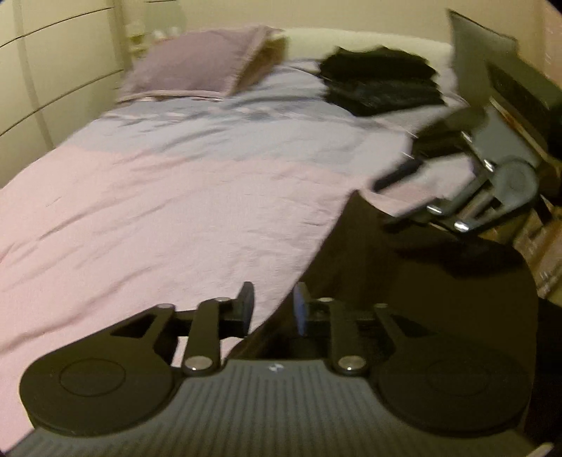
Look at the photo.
the surface at (308, 120) minus the surface at (198, 285) depth ... 30.5 cm
range to the surface at (90, 64) ... 115.9 cm
the surface at (236, 126) z-depth ... 57.6 cm
the surface at (348, 68) range from camera ... 62.0 cm
the surface at (122, 328) z-depth ... 7.4 cm
the surface at (277, 56) depth ... 94.3 cm
